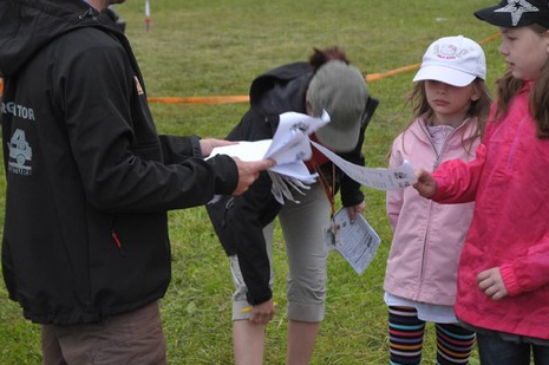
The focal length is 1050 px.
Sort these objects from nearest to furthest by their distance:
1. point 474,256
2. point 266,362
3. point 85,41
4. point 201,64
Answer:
point 85,41 → point 474,256 → point 266,362 → point 201,64

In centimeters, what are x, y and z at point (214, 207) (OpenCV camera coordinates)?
(-22, 9, 383)

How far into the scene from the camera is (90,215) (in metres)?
2.70

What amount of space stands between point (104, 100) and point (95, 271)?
46 cm

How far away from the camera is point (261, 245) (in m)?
3.60

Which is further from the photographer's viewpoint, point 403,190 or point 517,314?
point 403,190

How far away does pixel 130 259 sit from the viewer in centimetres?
276

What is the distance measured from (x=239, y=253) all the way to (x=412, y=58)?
10138 mm

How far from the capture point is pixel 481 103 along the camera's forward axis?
359 cm

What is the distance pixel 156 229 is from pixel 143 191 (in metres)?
0.22

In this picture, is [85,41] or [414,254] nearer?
[85,41]

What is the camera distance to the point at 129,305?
9.05ft

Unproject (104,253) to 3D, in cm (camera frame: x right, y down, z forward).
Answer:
(-44, 18, 272)

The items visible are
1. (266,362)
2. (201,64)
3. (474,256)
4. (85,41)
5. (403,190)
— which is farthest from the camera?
(201,64)

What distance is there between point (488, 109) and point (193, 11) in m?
17.2

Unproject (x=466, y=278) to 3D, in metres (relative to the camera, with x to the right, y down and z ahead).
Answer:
(0.57, 0.29, 3.13)

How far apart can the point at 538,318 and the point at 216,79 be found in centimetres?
942

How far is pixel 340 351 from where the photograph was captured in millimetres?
4984

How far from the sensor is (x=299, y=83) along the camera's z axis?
3.54 metres

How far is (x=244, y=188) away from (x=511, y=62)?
86 cm

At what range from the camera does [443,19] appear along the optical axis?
17.6 metres

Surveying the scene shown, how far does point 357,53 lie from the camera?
46.1ft

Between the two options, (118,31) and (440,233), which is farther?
(440,233)
